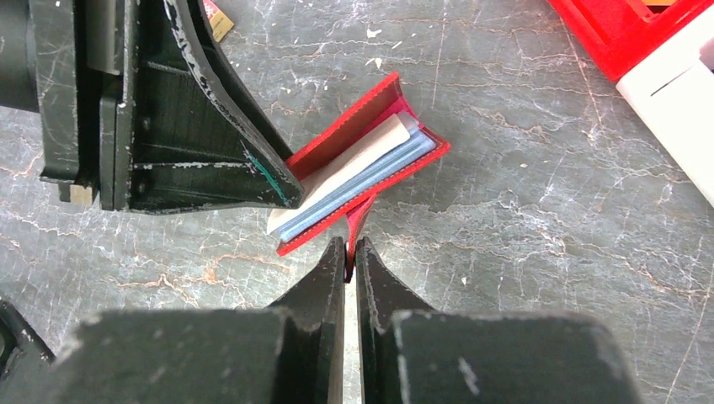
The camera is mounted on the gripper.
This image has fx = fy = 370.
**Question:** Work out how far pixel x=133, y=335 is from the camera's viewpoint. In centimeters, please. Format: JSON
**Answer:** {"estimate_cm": 3.3}

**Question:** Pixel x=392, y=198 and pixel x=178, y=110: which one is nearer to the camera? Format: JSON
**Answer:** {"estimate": "pixel x=178, y=110"}

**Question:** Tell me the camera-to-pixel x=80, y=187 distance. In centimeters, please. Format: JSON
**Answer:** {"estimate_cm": 12.9}

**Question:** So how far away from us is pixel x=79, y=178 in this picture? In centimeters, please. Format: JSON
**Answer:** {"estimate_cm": 13.1}

